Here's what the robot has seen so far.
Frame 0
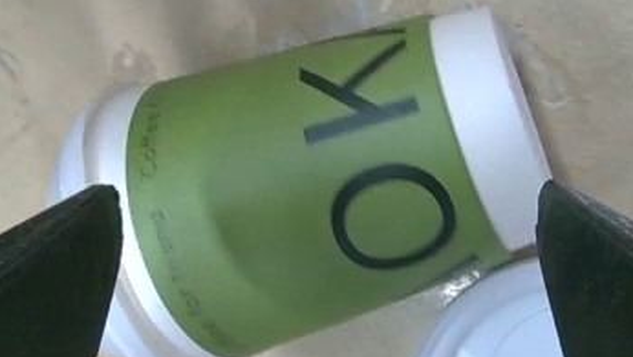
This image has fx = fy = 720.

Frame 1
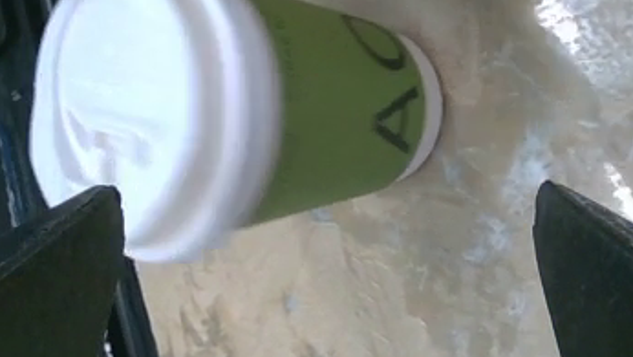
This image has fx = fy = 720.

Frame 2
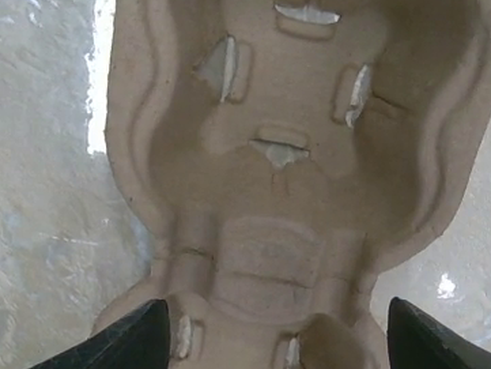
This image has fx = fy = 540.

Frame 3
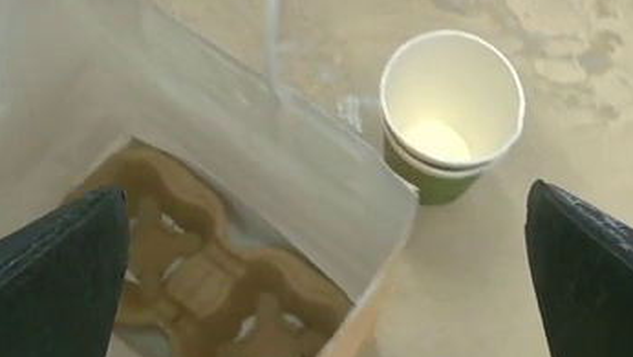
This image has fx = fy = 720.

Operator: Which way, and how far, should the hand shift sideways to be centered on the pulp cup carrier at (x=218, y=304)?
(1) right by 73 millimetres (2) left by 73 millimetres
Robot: 2
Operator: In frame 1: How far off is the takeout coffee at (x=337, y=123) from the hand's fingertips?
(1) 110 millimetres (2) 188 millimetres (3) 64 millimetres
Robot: 3
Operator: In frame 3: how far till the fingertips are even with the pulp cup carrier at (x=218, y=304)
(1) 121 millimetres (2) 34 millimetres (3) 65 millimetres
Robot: 1
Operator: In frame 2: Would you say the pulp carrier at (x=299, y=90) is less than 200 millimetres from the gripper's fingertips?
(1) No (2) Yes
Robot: 2
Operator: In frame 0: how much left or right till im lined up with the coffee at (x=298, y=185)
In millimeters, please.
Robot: left by 6 millimetres
